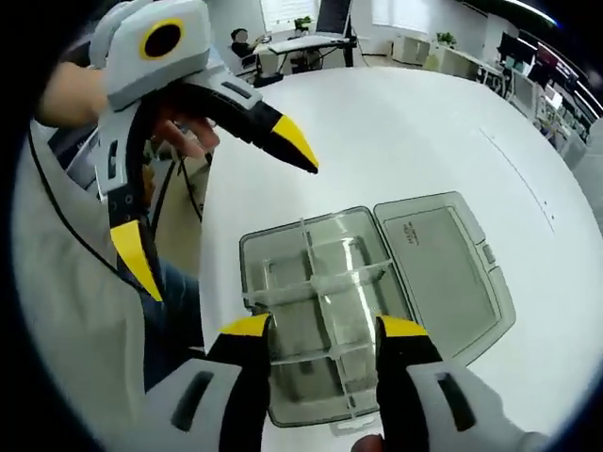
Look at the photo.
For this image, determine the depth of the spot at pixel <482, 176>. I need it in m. Approx. 0.232m.
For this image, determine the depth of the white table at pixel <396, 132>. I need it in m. Approx. 0.295m.
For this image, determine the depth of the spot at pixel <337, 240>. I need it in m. Approx. 0.206m.
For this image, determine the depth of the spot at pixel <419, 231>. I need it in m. Approx. 0.180m.
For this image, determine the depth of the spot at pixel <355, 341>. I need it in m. Approx. 0.155m.
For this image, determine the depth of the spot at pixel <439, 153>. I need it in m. Approx. 0.263m.
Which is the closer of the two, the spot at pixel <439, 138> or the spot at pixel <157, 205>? The spot at pixel <439, 138>.
